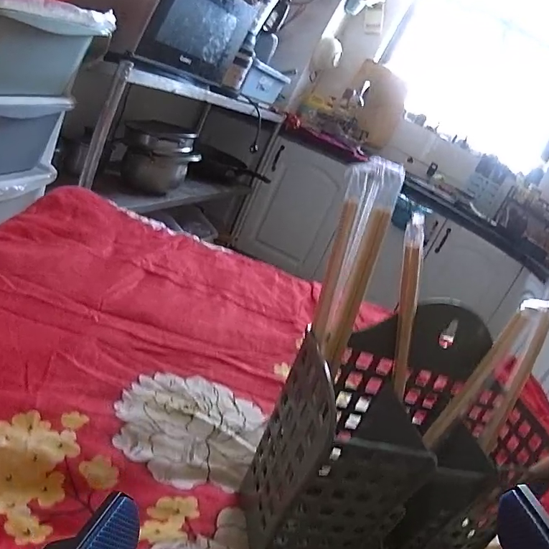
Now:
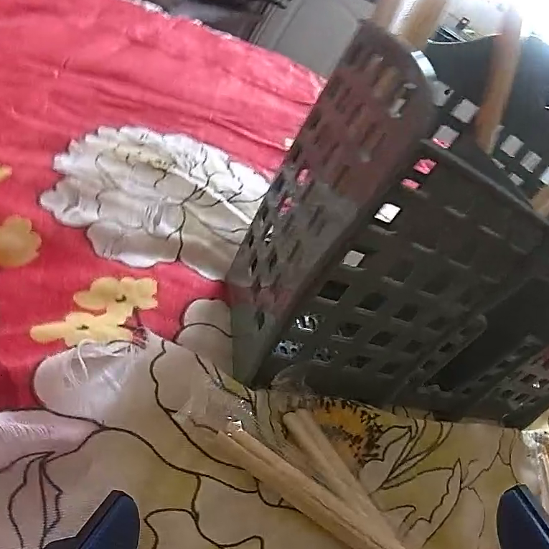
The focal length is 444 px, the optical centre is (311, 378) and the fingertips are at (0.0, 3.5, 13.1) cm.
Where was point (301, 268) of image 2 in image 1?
[283, 498]
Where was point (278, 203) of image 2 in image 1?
[267, 451]
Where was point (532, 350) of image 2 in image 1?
[447, 518]
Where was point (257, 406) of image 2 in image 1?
out of view
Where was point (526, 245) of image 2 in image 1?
[416, 468]
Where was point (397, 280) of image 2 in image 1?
[338, 499]
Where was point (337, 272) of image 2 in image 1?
[303, 500]
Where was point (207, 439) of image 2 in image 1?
out of view
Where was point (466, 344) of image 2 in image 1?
[396, 523]
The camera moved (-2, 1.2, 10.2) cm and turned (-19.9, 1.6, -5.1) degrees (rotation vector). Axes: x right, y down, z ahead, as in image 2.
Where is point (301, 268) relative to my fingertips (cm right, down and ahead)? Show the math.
In image 1: (283, 498)
Lens distortion: too large to triangulate
Estimated depth ≈ 12.2 cm
Right of the camera = (x - centre x) × depth / focal length = (301 - 311) × 12.2 / 444 = -0.3 cm
Down from the camera = (y - centre y) × depth / focal length = (268 - 378) × 12.2 / 444 = -3.0 cm
From the fingertips = (right, down, depth) - fingertips = (-0.3, -3.0, 12.2) - (0.0, 3.5, 13.1) = (-0.3, -6.5, -0.9) cm
Between the fingers? no
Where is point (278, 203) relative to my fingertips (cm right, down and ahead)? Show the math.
In image 1: (267, 451)
Lens distortion: too large to triangulate
Estimated depth ≈ 14.8 cm
Right of the camera ≈ -1.2 cm
Down from the camera ≈ -6.2 cm
From the fingertips = (right, down, depth) - fingertips = (-1.2, -6.2, 14.8) - (0.0, 3.5, 13.1) = (-1.2, -9.7, 1.7) cm
Between the fingers? no
